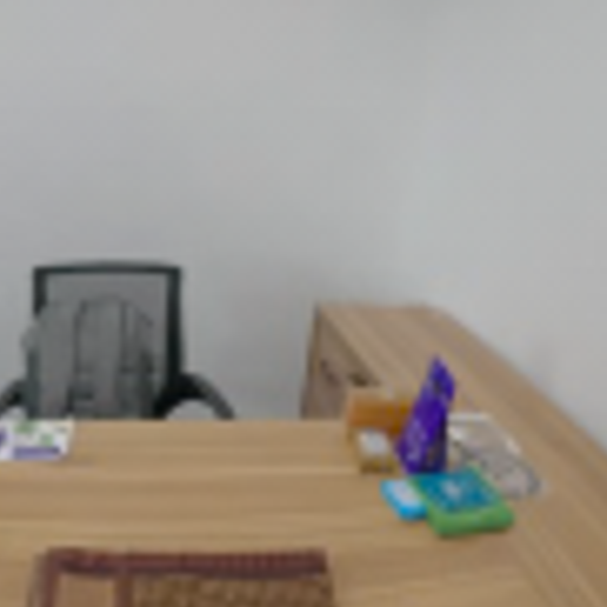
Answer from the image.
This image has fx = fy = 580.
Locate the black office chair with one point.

x=170, y=310

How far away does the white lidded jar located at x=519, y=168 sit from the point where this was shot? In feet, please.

not in frame

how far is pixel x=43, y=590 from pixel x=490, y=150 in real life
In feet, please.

~5.7 ft

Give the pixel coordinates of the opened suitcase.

not in frame

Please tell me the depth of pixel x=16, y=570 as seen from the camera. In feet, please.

~2.0 ft

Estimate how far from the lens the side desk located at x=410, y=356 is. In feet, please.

~5.0 ft

